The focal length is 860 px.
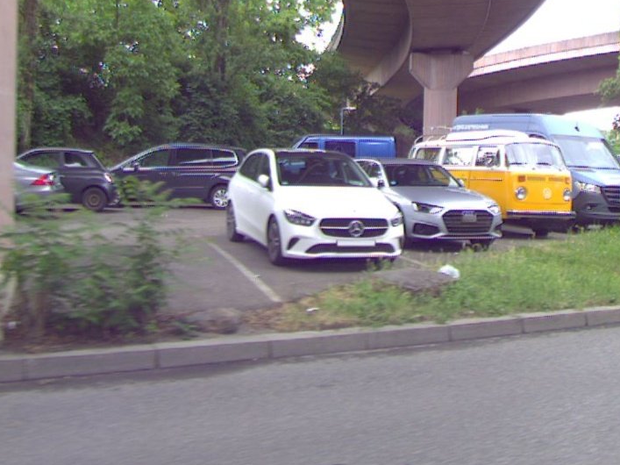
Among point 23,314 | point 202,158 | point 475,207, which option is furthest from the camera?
point 202,158

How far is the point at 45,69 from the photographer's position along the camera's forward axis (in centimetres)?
3421

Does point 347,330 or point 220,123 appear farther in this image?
point 220,123

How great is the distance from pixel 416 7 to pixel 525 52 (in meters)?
32.9

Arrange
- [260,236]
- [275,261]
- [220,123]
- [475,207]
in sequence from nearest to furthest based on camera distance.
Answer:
[275,261] < [260,236] < [475,207] < [220,123]

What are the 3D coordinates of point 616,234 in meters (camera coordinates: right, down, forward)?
(5.34, 0.03, 14.76)

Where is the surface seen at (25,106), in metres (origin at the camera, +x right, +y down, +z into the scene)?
(-10.13, -4.34, 31.21)

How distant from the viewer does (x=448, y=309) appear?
9406mm

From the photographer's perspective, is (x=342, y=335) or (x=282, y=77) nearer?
(x=342, y=335)

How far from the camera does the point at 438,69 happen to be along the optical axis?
51079 mm

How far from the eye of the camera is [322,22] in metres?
67.2

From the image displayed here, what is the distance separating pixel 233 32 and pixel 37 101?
11.1m

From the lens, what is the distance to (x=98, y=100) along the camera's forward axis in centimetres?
3716

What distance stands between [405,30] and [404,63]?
1056cm

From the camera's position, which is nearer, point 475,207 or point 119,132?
point 475,207

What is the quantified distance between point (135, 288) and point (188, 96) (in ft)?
104

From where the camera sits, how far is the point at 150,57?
3443cm

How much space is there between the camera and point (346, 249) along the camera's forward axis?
11385 millimetres

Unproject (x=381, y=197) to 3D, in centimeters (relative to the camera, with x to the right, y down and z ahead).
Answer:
(99, -46, 1178)

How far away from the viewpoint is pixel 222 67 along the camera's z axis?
3968cm

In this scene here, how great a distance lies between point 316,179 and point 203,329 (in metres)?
4.56

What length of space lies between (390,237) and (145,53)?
24.9 metres

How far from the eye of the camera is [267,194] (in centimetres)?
1205
